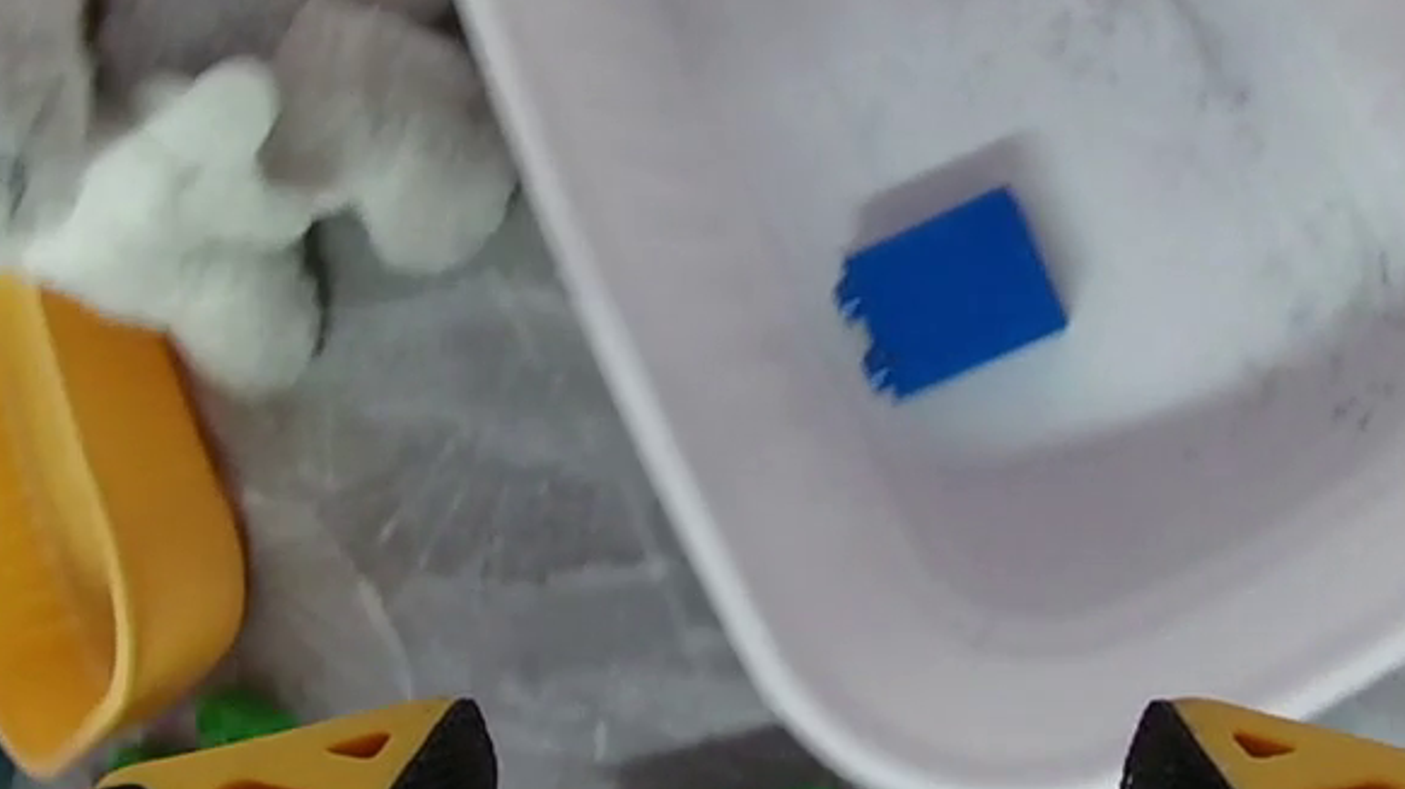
[INFO] the small blue lego @ 952,295 grasp width: 3.8cm
[INFO] the small blue lego @ 952,295 camera distance: 20.4cm
